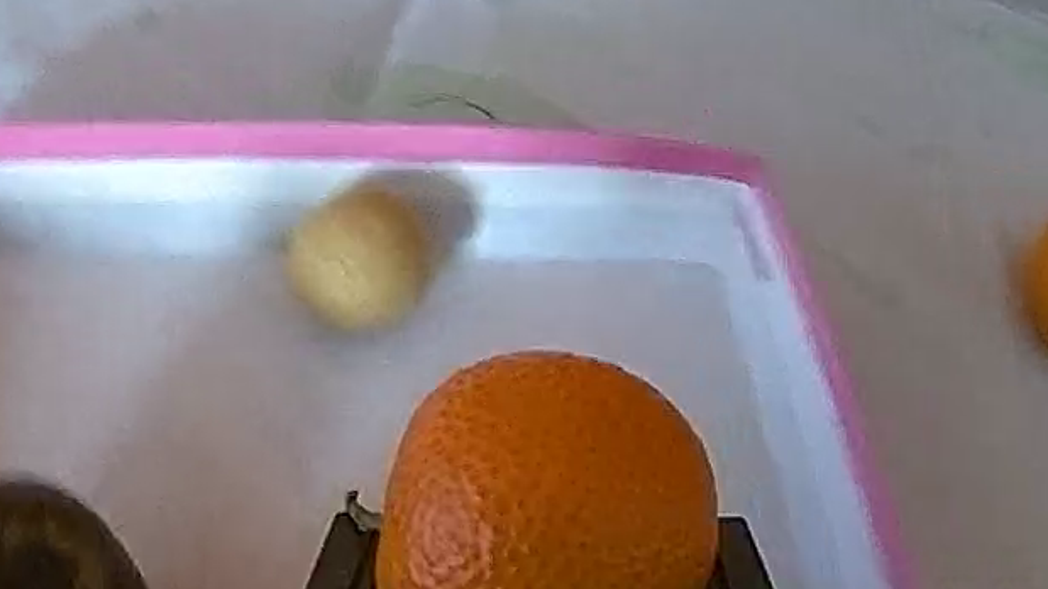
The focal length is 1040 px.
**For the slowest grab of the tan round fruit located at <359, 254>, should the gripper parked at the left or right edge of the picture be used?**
right

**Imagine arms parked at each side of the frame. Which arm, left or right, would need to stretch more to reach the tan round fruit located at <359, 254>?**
right

